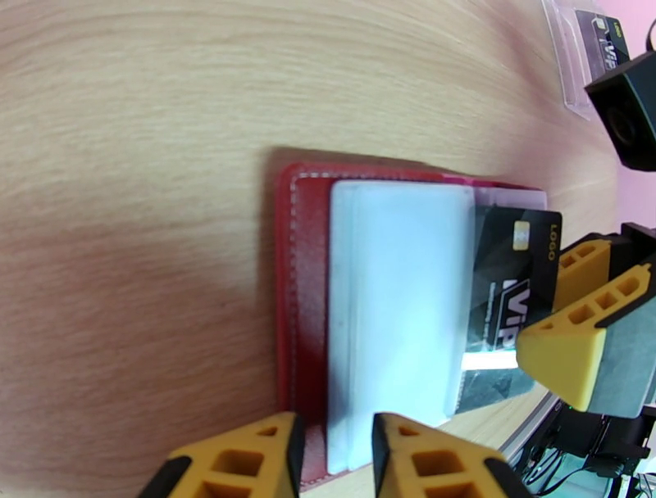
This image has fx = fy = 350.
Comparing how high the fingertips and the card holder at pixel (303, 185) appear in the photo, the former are lower.
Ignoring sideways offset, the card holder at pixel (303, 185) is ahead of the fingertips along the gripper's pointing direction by 2 centimeters.
